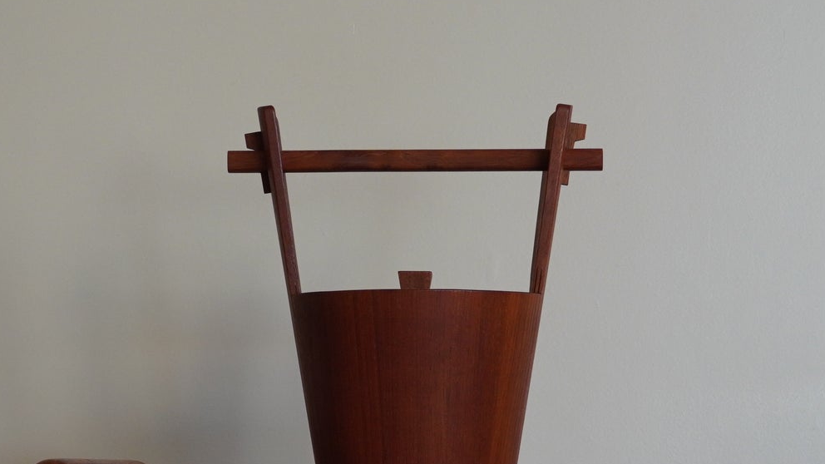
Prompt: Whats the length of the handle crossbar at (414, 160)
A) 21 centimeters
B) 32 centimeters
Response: B

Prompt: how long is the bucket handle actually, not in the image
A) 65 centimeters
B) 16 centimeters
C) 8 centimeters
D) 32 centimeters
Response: D

